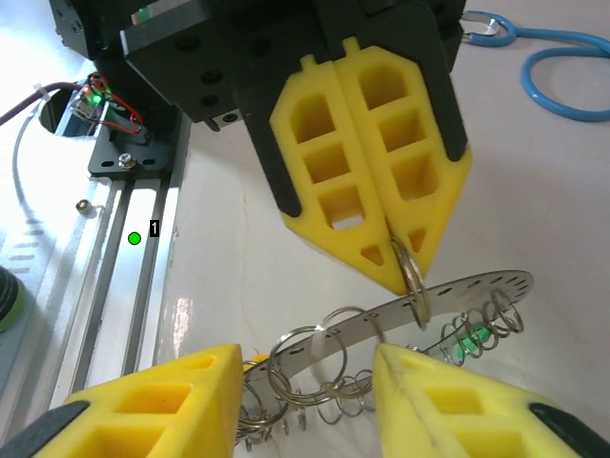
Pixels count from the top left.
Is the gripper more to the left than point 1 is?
no

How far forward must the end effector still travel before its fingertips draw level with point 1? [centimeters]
18.2

